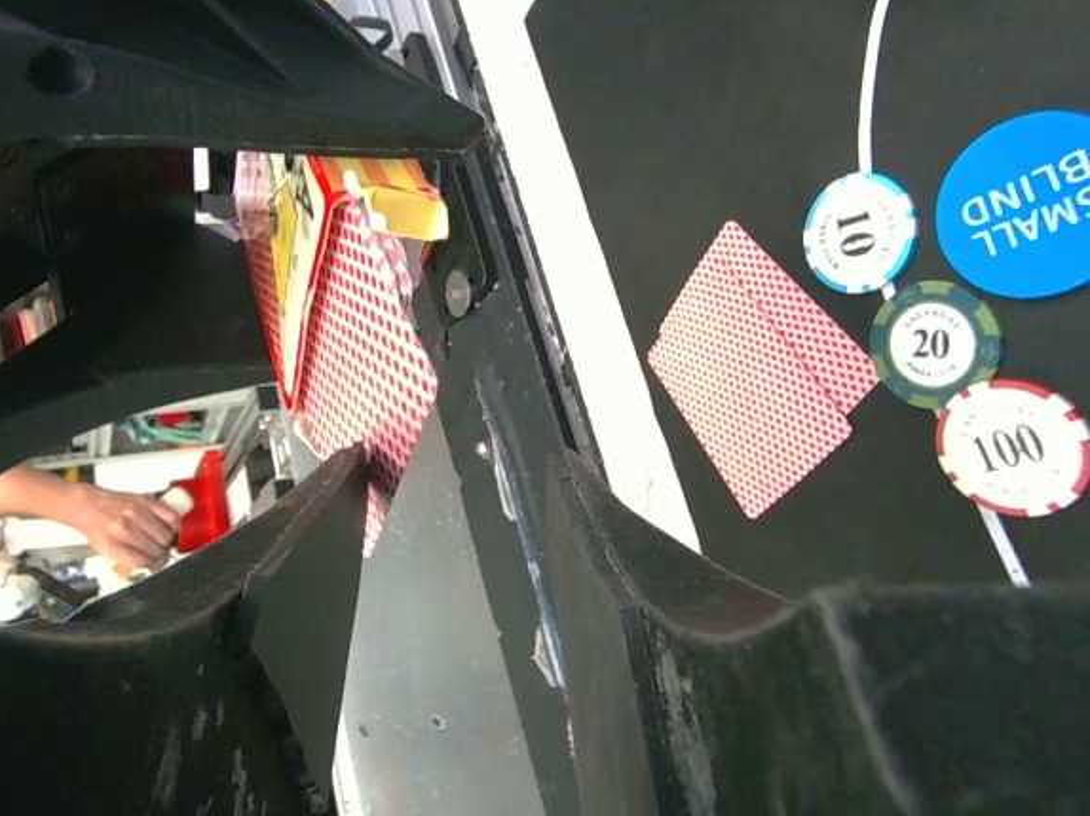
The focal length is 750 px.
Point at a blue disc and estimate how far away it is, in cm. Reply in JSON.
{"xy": [1024, 211], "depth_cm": 20.3}
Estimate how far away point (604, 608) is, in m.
0.07
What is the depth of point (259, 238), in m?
0.19
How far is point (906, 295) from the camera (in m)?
0.23
